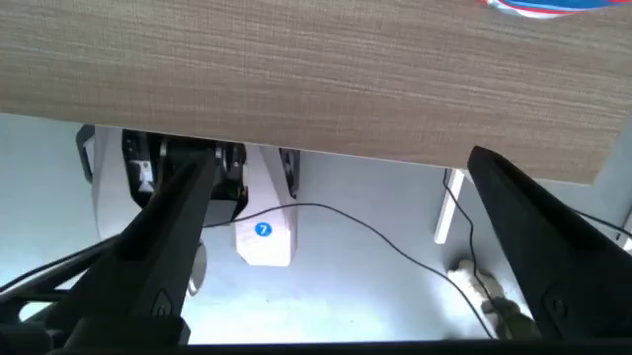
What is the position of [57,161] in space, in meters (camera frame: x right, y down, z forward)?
(-0.913, -0.049, 1.126)

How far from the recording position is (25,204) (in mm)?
1198

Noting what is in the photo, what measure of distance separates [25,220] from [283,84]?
1463 mm

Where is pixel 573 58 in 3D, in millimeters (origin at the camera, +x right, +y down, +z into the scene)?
(228, -103, 283)

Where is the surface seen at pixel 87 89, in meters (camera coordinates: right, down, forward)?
(-0.203, -0.076, 0.283)

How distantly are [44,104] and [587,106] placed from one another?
0.502 m

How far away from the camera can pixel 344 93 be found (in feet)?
0.947

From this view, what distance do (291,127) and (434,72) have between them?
0.137m

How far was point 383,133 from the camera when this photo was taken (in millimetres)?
306

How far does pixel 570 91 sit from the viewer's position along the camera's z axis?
29.5 centimetres

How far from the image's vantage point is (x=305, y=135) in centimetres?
30.5

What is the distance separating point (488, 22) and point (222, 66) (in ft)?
0.746

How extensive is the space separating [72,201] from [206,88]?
4.085ft

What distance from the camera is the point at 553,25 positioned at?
271mm

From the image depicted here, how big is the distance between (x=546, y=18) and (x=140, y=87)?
0.337 m

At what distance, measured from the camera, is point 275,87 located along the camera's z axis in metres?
0.285

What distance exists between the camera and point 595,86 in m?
0.295

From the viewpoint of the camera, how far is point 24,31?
0.264 meters
